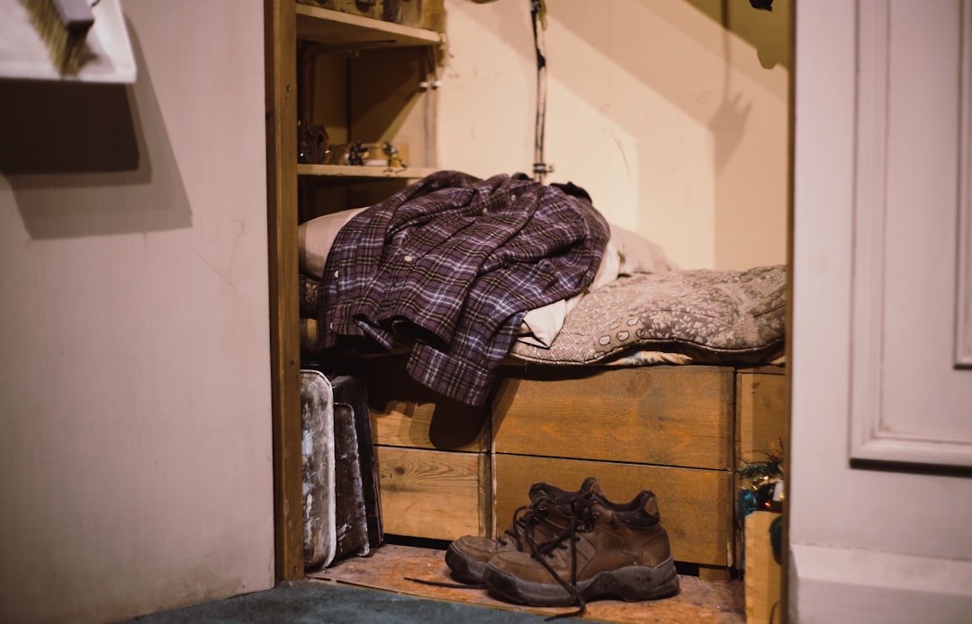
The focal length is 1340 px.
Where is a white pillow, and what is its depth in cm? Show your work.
Position in the image: (319, 240)
Edge pixels: (301, 271), (342, 210)
Size in pixels = √((342 - 301)² + (271 - 210)²) = 73 px
Real size ≈ 12.9 cm
Depth = focal length × real size / size in pixels = 1340 × 12.9 / 73 = 236.8 cm
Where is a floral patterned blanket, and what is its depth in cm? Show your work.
Position in the image: (676, 318)
Edge pixels: (517, 343), (785, 306)
Size in pixels = √((785 - 517)² + (343 - 306)²) = 271 px
Real size ≈ 44.2 cm
Depth = focal length × real size / size in pixels = 1340 × 44.2 / 271 = 218.6 cm
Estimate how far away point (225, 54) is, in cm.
203.1
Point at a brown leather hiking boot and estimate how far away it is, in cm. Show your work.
Position in the image: (591, 559)
Edge pixels: (486, 584), (667, 539)
Size in pixels = √((667 - 486)² + (584 - 539)²) = 187 px
Real size ≈ 28.7 cm
Depth = focal length × real size / size in pixels = 1340 × 28.7 / 187 = 205.7 cm
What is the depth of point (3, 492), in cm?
189.0
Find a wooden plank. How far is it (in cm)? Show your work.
Position in the image: (617, 414)
Edge pixels: (493, 411), (730, 418)
Size in pixels = √((730 - 493)² + (418 - 411)²) = 237 px
Real size ≈ 39.1 cm
Depth = focal length × real size / size in pixels = 1340 × 39.1 / 237 = 221.1 cm
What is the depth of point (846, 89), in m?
1.763
